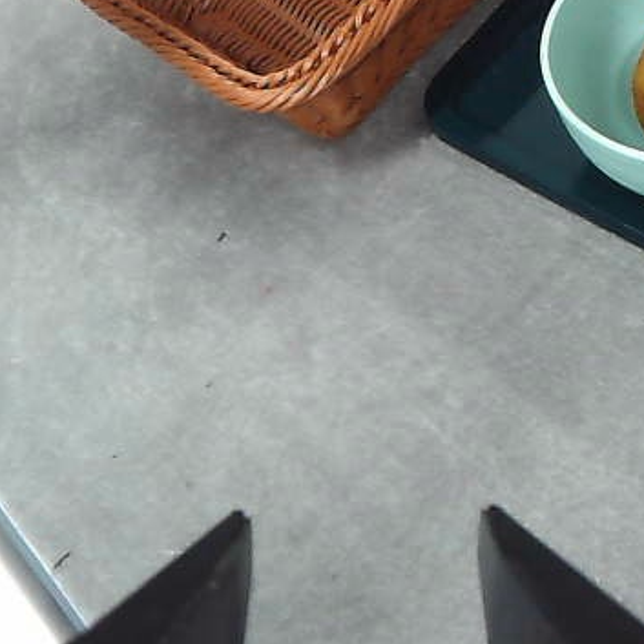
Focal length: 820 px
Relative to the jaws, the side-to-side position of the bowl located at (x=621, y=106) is 0.103 m to the right.
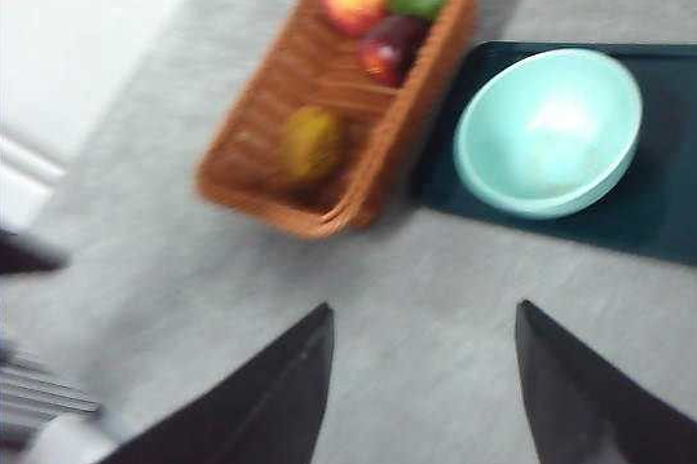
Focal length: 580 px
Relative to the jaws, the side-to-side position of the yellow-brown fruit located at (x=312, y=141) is 0.090 m to the left.
